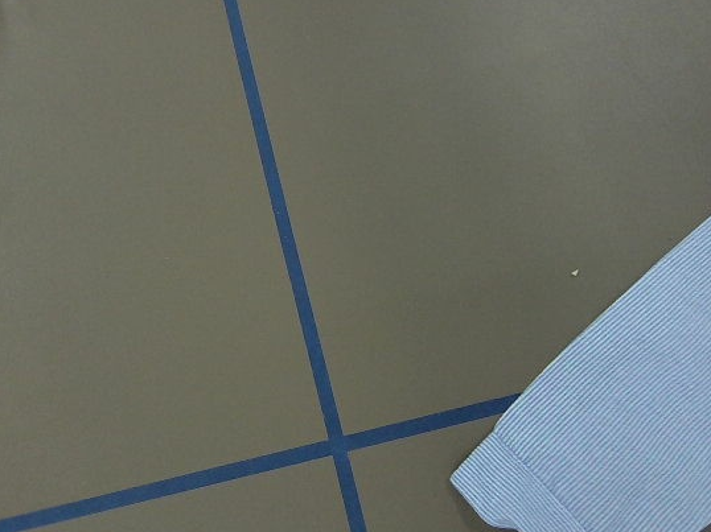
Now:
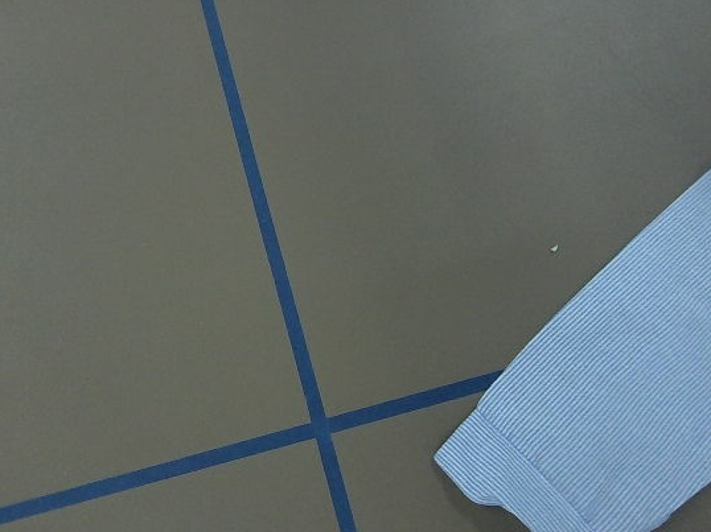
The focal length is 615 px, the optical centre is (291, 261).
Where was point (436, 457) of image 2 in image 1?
[452, 478]
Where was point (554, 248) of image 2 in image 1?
[575, 272]
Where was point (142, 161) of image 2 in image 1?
[165, 174]
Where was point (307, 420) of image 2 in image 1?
[324, 437]
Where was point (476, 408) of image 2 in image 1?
[493, 431]
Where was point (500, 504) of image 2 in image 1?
[515, 528]
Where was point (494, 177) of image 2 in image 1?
[517, 199]
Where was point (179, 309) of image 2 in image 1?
[199, 323]
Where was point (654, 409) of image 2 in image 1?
[671, 437]
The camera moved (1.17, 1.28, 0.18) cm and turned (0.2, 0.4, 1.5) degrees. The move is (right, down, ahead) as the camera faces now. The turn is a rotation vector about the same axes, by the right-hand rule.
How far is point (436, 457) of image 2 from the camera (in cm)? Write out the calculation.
Match in image 1: (452, 478)
Lens distortion: small
Corrected for the turn = (452, 478) rotated by (-0.2, -0.4, -1.5) degrees = (453, 476)
Parallax in y = 476 - 457 = 19 px
Pixels from centre = 476 - 261 = 215 px
Depth = (focal length * move down - pixels from centre * move ahead) / parallax = (615 * 1.28 - 215 * 0.18) / 19 = (787.2 - 38.7) / 19 = 748.5 / 19 = 39.4 cm
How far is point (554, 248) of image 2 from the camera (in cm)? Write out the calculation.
Match in image 1: (575, 272)
Lens distortion: small
Corrected for the turn = (575, 272) rotated by (-0.2, -0.4, -1.5) degrees = (570, 267)
Parallax in y = 267 - 248 = 19 px
Pixels from centre = 267 - 261 = 6 px
Depth = (focal length * move down - pixels from centre * move ahead) / parallax = (615 * 1.28 - 6 * 0.18) / 19 = (787.2 - 1.08) / 19 = 786.12 / 19 = 41.4 cm
